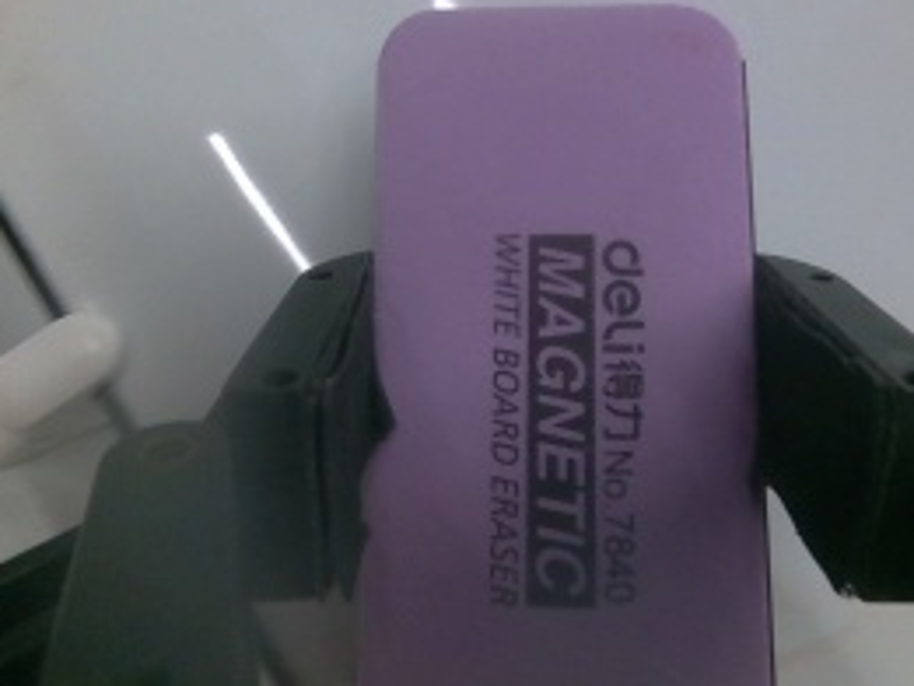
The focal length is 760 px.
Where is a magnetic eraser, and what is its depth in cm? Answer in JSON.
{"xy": [562, 568], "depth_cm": 8.4}
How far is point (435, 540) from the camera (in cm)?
8.4
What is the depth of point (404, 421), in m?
0.09
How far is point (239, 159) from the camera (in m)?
0.13
